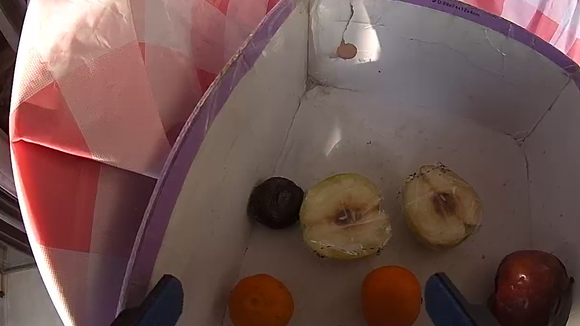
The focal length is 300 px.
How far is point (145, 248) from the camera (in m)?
0.10
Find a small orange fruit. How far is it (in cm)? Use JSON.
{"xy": [259, 300], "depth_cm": 17.6}
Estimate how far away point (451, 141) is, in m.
0.25
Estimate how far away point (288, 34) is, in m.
0.19
